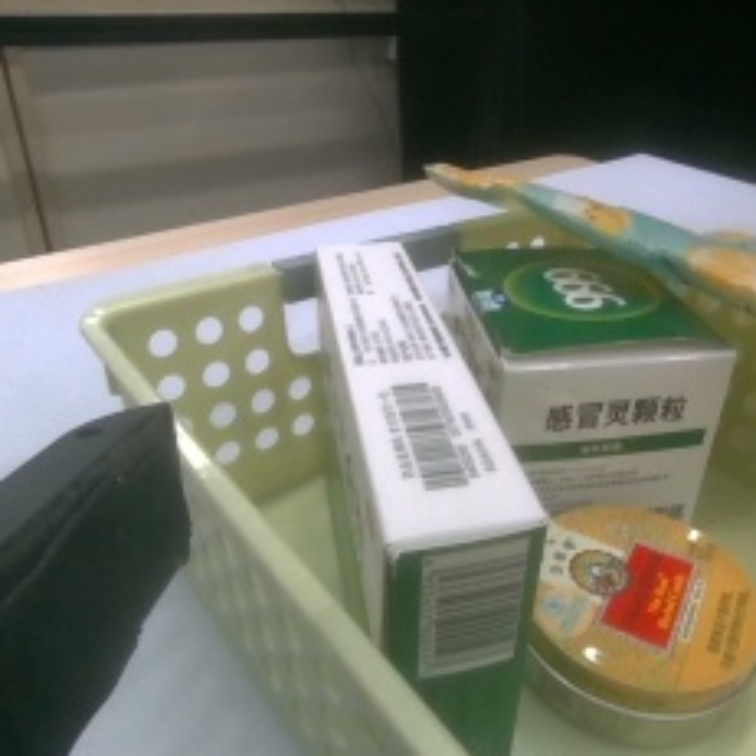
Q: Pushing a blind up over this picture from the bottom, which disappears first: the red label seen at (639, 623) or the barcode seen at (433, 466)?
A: the red label
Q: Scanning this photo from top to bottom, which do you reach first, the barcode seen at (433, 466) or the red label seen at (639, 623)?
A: the barcode
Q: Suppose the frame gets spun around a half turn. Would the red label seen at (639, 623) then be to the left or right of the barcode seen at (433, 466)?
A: left
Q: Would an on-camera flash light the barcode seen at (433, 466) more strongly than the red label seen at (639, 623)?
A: yes
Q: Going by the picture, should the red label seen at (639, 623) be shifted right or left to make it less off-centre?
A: left
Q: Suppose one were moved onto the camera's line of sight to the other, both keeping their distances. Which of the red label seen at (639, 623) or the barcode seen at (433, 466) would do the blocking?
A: the barcode
